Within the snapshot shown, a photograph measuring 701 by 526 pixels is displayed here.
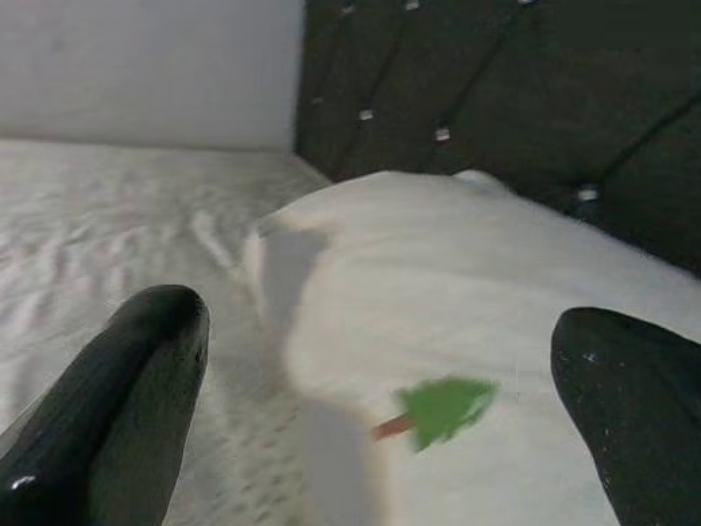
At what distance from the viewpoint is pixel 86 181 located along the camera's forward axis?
37.22 inches

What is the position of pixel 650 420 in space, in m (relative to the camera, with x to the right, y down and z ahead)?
(0.041, 0.021, 0.073)

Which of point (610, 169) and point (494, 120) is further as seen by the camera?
point (494, 120)

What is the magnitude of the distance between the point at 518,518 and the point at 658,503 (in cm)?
14.9

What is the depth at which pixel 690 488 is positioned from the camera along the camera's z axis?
65 millimetres

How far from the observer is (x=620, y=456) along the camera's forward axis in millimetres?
81

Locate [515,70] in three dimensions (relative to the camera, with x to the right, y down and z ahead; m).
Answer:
(0.193, -0.224, 0.649)

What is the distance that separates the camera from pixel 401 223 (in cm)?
40.7

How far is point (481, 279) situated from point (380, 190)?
0.195 metres

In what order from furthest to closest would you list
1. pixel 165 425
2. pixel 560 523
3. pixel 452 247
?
pixel 452 247
pixel 560 523
pixel 165 425

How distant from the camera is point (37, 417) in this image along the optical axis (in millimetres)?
63

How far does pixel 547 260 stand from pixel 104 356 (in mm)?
300

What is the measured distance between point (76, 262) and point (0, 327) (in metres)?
0.161

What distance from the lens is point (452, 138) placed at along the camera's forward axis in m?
0.761

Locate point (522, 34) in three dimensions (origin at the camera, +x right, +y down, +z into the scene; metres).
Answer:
(0.197, -0.262, 0.640)

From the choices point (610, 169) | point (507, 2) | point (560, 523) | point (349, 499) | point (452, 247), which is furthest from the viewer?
point (507, 2)

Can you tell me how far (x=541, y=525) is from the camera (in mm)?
199

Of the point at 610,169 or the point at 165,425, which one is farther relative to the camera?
the point at 610,169

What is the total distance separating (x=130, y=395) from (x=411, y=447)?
0.197 metres

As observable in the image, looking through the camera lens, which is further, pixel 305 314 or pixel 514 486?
pixel 305 314

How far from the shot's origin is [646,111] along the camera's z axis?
1.627 feet

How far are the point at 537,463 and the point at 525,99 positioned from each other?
512 millimetres

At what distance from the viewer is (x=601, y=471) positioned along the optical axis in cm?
8.7
